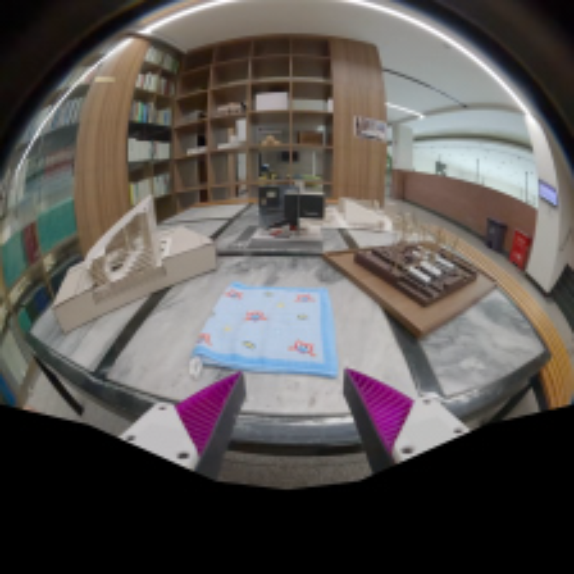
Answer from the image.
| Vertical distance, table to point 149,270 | 68 mm. |
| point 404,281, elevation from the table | 27 mm. |
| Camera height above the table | 285 mm. |
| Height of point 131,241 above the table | 143 mm. |
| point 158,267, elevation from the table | 65 mm. |
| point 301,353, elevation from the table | 0 mm. |
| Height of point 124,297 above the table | 23 mm. |
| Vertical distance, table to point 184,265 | 44 mm. |
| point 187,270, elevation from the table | 28 mm. |
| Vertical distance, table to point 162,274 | 41 mm. |
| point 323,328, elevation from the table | 0 mm. |
